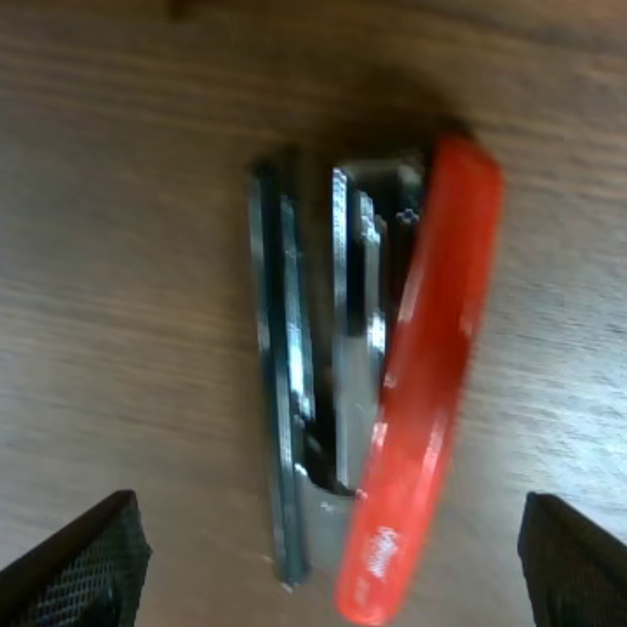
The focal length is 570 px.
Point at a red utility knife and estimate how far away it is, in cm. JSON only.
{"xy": [451, 263], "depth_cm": 9.0}
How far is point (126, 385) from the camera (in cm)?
13.1
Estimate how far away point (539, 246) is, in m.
0.108
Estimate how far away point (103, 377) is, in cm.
13.1
